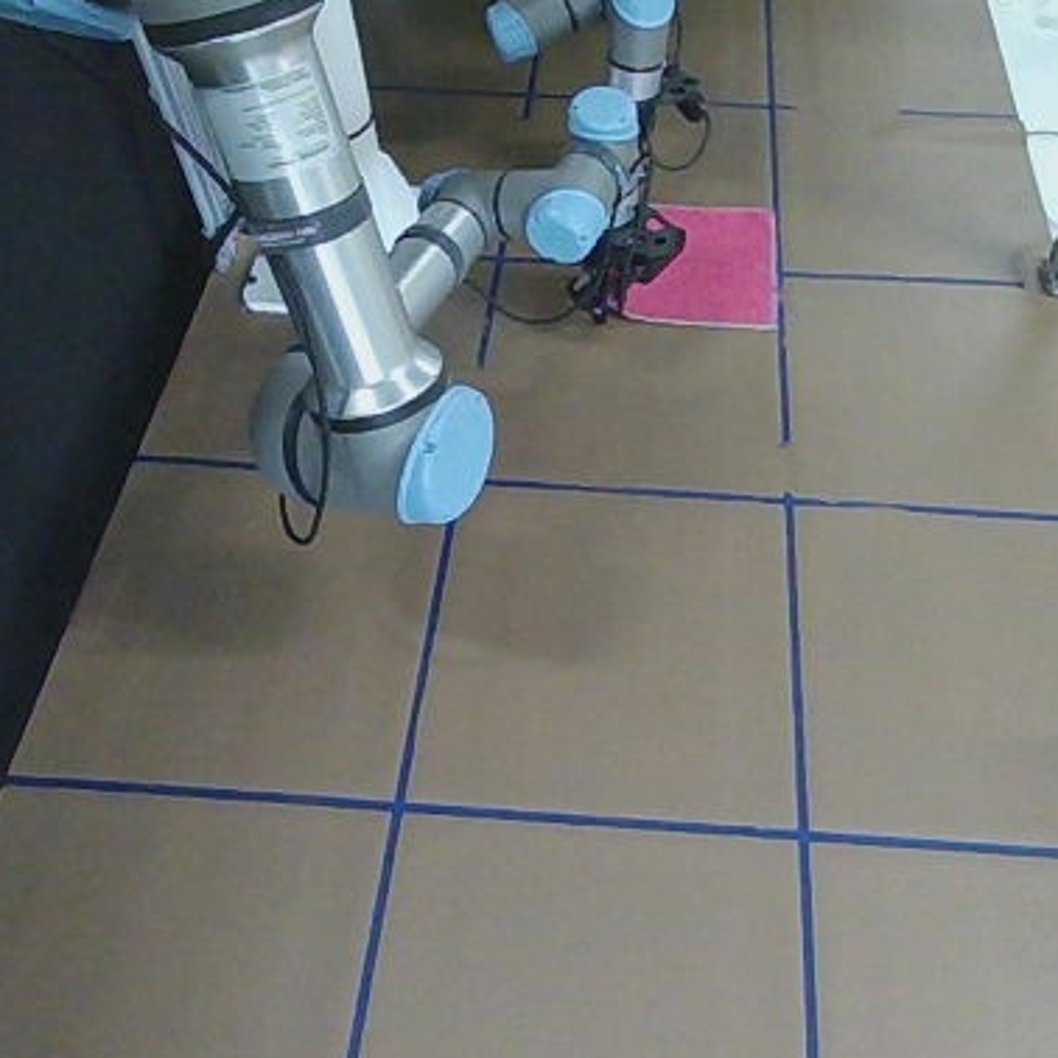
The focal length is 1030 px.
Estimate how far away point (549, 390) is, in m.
1.337
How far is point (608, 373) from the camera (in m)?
1.352
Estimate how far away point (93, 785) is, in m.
1.034
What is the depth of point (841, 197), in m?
1.565
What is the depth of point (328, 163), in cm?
70.5
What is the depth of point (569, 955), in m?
0.941
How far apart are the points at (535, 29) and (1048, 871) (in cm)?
116.5
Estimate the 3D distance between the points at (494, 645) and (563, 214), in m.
0.464
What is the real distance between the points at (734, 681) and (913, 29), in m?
1.346
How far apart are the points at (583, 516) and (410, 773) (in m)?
0.363
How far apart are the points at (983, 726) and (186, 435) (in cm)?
99.4
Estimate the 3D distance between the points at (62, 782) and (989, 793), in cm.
93.1
